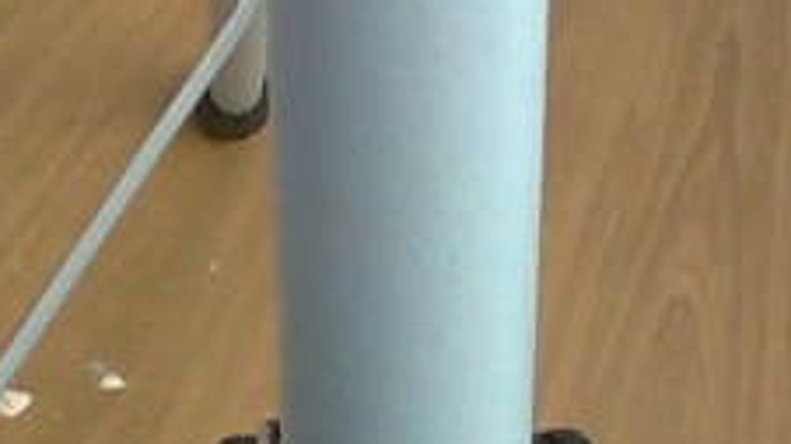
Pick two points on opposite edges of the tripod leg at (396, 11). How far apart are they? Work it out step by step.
Real span: about 1.2 cm
Opposite edges: (274, 6), (543, 18)
Span in the image = sqrt((543 - 274)^2 + (18 - 6)^2) = 269 px
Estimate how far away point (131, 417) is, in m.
0.302
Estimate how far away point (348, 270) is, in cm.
6.2
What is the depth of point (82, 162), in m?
0.343
